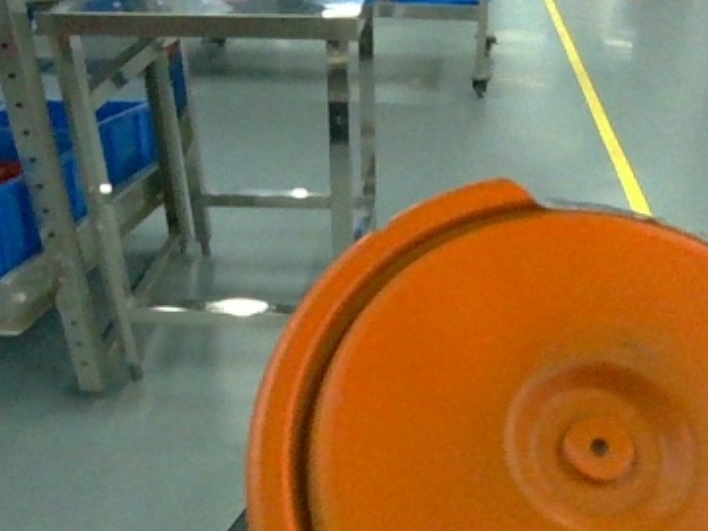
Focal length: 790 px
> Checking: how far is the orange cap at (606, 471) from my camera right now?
2.9 inches
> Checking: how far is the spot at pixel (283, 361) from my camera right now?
3.0 inches
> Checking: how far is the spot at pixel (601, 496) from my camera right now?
2.9 inches
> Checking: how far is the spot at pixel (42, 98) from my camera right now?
54.7 inches
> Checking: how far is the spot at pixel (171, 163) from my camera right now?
82.2 inches
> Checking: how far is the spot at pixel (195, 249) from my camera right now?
89.7 inches
